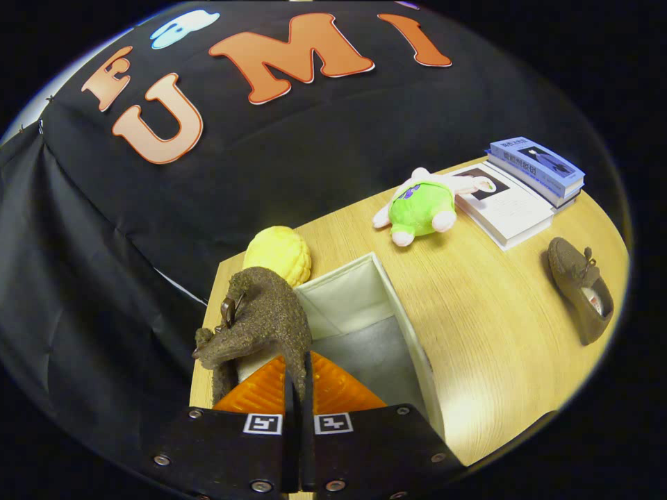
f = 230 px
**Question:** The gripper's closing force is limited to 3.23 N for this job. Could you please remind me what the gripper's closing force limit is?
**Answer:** The closing force limit is 3.23 N.

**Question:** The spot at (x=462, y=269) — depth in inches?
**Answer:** 13.9 in

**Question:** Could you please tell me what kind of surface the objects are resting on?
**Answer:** A light wooden table

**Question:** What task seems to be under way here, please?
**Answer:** Moving a brown shoe with the gripper

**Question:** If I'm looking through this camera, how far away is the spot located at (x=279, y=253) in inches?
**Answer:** 17.2 in

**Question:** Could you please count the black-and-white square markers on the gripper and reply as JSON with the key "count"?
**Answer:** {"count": 2}

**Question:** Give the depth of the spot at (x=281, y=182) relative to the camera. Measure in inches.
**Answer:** 25.1 in

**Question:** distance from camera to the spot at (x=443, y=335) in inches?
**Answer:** 11.1 in

